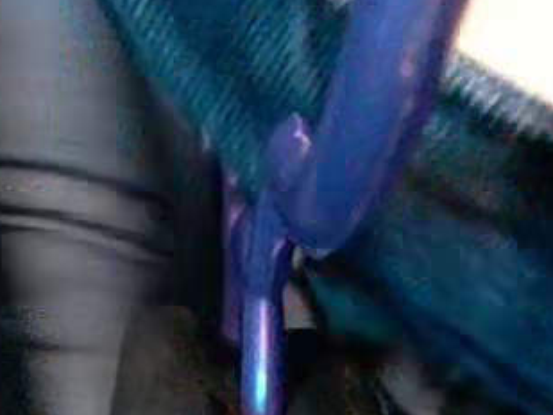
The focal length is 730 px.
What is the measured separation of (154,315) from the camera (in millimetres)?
84

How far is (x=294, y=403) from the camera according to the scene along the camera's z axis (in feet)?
0.231

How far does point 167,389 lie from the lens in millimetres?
71

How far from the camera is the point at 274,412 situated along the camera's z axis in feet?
0.226

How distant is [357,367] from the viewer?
78 millimetres

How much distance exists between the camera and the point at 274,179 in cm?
6.3

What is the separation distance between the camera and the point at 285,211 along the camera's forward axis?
0.063 metres
